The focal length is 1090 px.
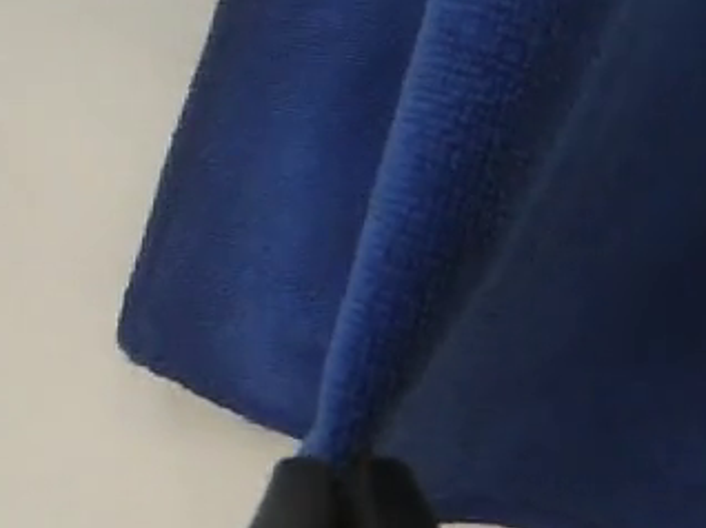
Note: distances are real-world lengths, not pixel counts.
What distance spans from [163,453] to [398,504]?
0.615 feet

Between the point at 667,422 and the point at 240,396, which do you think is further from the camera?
the point at 240,396

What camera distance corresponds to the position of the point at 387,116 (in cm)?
26.0

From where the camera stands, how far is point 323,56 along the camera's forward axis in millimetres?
268

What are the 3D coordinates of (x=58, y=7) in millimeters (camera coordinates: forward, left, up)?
(303, 82, 72)

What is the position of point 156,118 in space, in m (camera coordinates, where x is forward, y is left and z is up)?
(0.289, 0.052, 0.039)

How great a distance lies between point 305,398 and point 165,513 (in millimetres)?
51

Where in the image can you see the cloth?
(593, 140)

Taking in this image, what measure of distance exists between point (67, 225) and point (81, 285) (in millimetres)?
17

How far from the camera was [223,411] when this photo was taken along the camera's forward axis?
0.277 m

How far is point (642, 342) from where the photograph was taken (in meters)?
0.224

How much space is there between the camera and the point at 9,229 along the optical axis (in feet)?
0.989

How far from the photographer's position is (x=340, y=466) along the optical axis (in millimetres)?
112

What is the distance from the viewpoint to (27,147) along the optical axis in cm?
30.2

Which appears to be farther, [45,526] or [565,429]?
[45,526]

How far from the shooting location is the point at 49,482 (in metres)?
0.290
